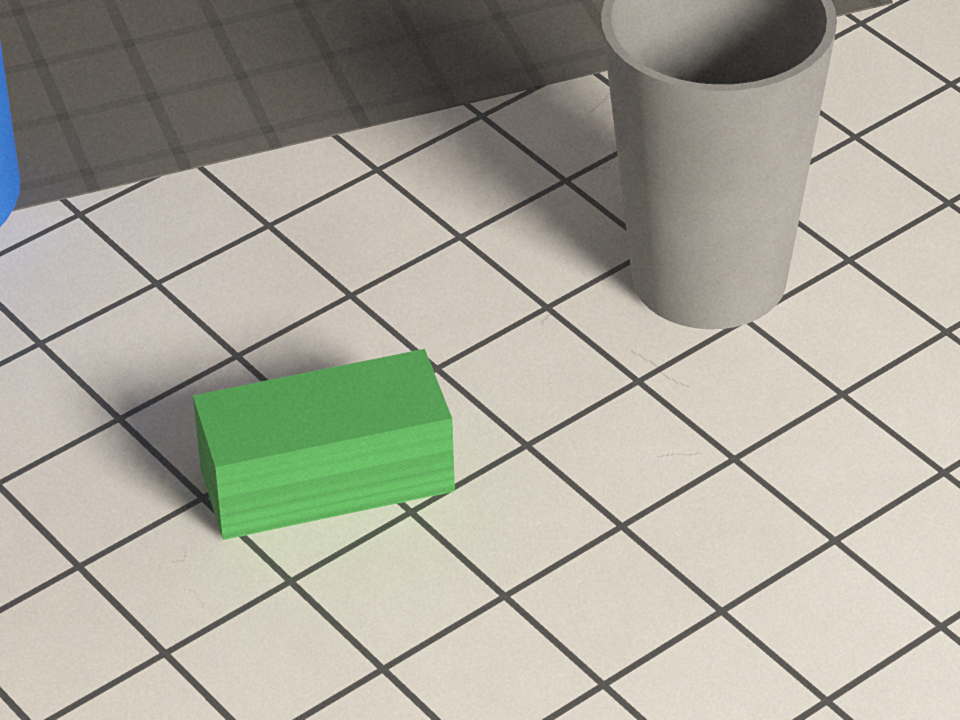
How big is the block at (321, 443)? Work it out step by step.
Physical span ≈ 7.8 cm
Opposite edges: (201, 469), (451, 416)
Apparent span = √((451 - 201)² + (469 - 416)²) = 256 px
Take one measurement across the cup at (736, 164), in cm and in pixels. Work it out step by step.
Physical span ≈ 5.9 cm
Opposite edges: (619, 164), (809, 164)
Apparent span = 809 - 619 = 190 px
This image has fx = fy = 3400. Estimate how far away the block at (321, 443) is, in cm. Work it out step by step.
Depth = focal length × physical span / apparent span = 3400 × 7.8 / 256 = 103.6 cm
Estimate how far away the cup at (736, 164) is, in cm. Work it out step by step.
Depth = focal length × physical span / apparent span = 3400 × 5.9 / 190 = 105.6 cm
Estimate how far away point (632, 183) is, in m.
1.06
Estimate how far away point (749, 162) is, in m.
1.03
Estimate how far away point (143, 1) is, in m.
1.22
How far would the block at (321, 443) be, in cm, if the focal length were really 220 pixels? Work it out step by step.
Depth = focal length × physical span / apparent span = 220 × 7.8 / 256 = 6.7 cm
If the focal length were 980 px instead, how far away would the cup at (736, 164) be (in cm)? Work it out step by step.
Depth = focal length × physical span / apparent span = 980 × 5.9 / 190 = 30.4 cm
